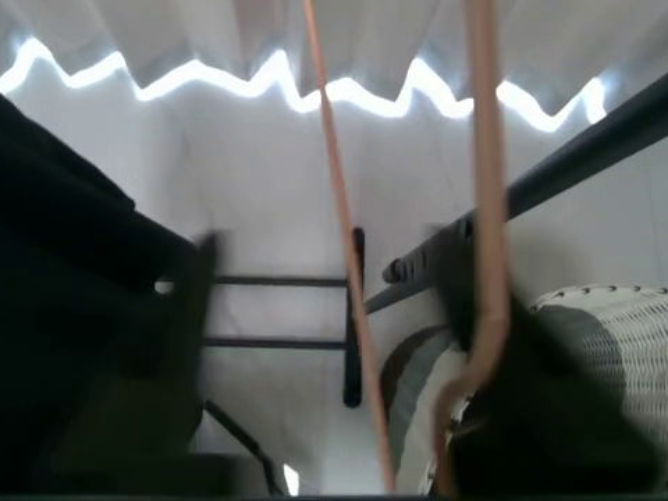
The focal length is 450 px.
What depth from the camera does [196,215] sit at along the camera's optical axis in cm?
110.0

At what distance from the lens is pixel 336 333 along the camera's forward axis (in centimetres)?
109.9

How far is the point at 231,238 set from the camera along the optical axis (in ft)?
3.614

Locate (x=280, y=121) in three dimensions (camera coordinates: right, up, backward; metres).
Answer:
(-0.139, 0.331, -1.147)

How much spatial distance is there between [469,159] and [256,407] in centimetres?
80.9

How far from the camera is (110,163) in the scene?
108.5 cm

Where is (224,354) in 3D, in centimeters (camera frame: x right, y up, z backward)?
(-26.2, -24.9, -105.6)

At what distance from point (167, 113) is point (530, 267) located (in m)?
1.017

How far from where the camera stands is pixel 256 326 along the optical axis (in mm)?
1081

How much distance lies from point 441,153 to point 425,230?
20.2 cm

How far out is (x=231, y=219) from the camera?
1.114 meters

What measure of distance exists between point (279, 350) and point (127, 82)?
0.785 m

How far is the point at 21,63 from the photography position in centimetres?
108.4

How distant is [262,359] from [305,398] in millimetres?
137

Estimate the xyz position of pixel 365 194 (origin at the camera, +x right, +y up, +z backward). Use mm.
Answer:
(77, 142, -1149)

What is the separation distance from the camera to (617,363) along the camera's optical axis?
32.82 inches

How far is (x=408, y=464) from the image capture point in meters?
0.713
